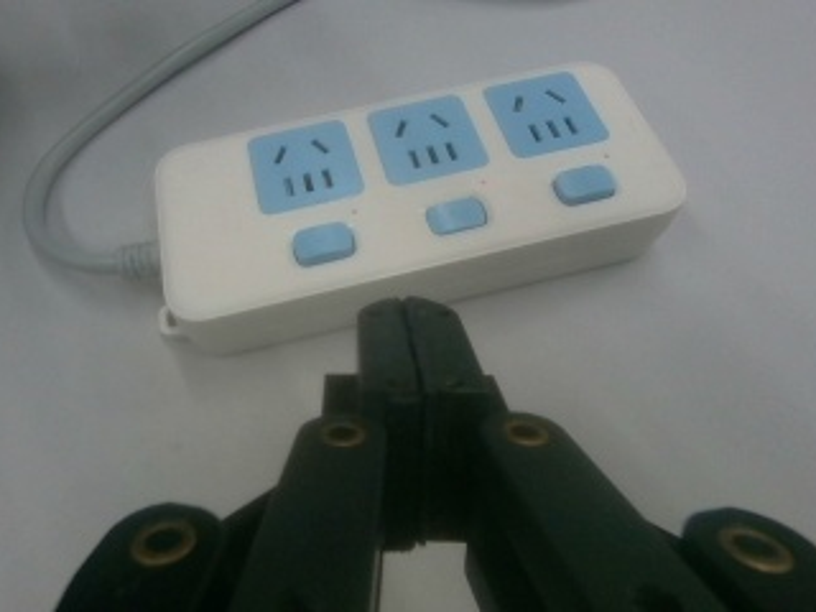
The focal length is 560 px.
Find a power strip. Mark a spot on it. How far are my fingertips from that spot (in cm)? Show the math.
Where the fingertips would meet: pixel (397, 338), depth ≈ 11.2 cm
Power strip: pixel (442, 197), depth ≈ 17.6 cm
Forward = object depth − fingertip depth = 17.6 − 11.2 = 6.4 cm
Right of the fingertips ≈ 1.9 cm
Down from the fingertips ≈ -4.1 cm
Total distance = √(forward² + right² + down²) = √(6.4² + 1.9² + (-4.1)²) = 7.8 cm
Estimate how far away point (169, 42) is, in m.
0.261
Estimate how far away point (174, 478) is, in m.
0.170
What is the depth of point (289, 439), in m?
0.173
